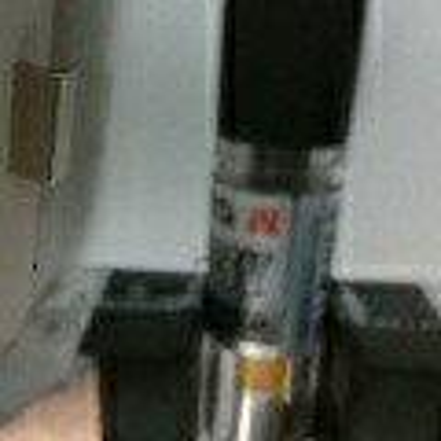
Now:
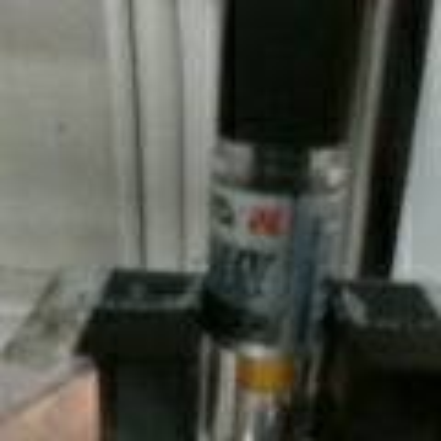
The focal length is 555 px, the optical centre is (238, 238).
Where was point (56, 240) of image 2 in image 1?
out of view
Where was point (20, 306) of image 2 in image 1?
out of view
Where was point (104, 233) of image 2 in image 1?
out of view
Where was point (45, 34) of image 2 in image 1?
out of view
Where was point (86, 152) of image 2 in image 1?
out of view
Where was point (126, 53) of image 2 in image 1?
out of view
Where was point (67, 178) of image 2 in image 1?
out of view
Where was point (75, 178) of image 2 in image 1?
out of view
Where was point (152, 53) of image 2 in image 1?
out of view
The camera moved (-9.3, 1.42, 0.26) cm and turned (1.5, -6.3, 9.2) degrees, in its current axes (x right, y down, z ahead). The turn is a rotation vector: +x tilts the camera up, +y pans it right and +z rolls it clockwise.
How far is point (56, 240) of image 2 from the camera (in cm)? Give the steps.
Match in image 1: out of view, so can't triangulate
Depth by eye ≈ 15.5 cm
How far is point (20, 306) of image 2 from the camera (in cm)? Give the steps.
Match in image 1: out of view, so can't triangulate
Depth by eye ≈ 14.8 cm
